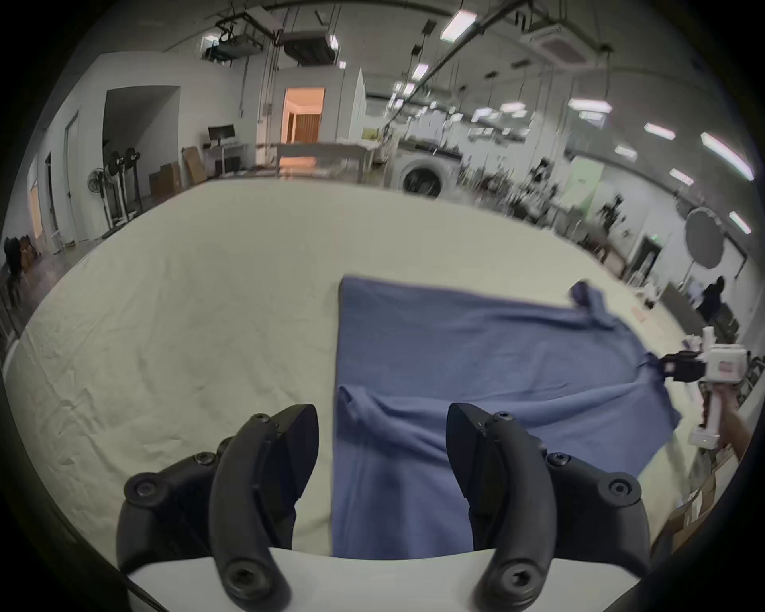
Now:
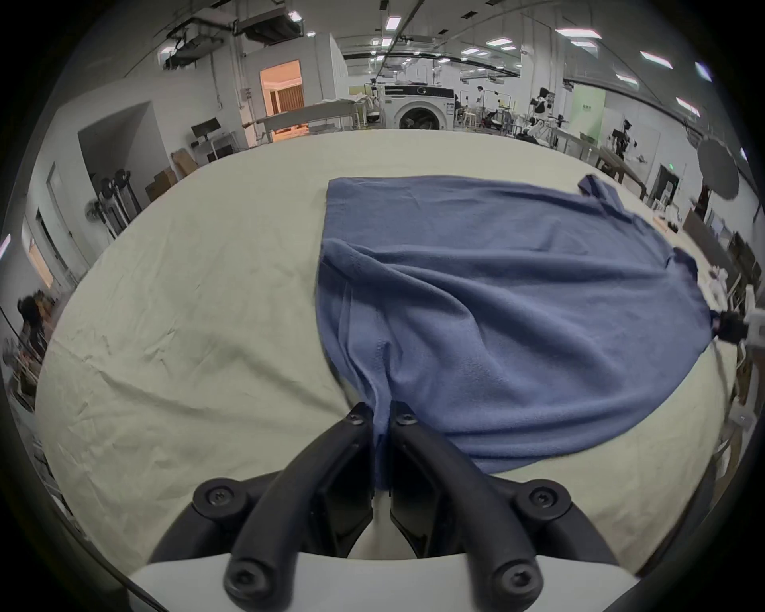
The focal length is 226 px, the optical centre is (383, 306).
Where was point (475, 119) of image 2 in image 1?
[473, 182]
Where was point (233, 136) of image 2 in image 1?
[244, 148]
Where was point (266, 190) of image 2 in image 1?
[273, 262]
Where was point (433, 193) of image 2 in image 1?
[444, 318]
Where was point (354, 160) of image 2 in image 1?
[366, 242]
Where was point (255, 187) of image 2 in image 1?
[260, 249]
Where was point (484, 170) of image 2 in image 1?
[488, 276]
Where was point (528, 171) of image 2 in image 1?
[527, 273]
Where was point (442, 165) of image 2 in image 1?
[451, 266]
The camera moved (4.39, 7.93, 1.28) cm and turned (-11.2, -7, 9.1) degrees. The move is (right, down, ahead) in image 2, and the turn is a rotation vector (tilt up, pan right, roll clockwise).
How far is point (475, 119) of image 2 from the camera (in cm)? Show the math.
Match in image 1: (473, 182)
Lens distortion: too large to triangulate
Depth by eye ≈ 546.0 cm
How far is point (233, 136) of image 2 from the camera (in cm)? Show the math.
Match in image 1: (244, 148)
Lens distortion: too large to triangulate
Depth by eye ≈ 385.8 cm
